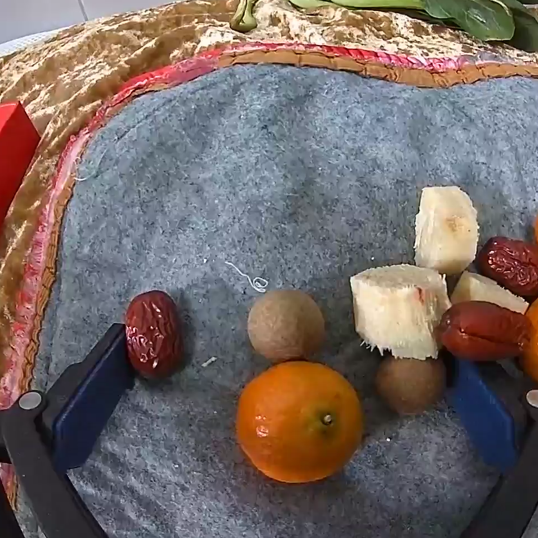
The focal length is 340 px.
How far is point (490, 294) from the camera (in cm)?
9.1
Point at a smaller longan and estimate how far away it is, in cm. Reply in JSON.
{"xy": [410, 385], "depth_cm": 8.0}
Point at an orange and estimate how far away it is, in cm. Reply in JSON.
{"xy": [299, 420], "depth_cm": 7.0}
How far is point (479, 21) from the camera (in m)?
0.170
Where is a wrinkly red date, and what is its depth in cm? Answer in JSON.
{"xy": [153, 332], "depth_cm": 9.2}
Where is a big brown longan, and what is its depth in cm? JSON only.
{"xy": [285, 324], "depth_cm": 8.8}
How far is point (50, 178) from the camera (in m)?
0.127
